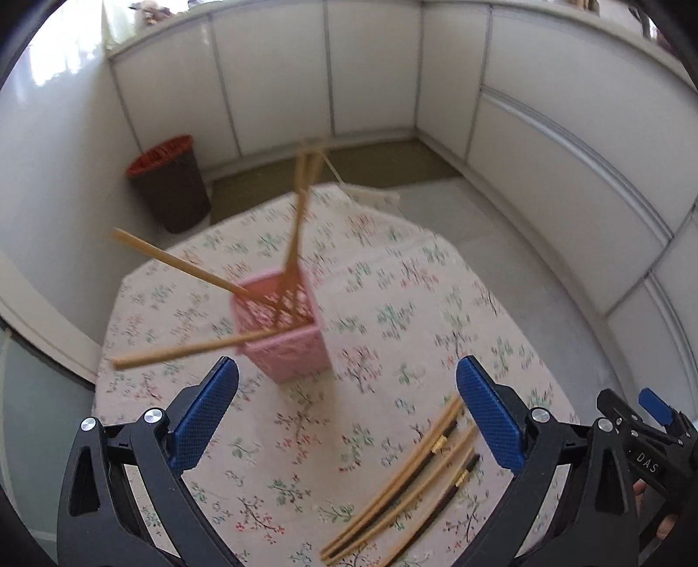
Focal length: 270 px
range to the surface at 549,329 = 571 millimetres
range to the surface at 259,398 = 269 millimetres
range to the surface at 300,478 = 218 millimetres
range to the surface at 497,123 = 646 millimetres
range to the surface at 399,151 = 1087 millimetres
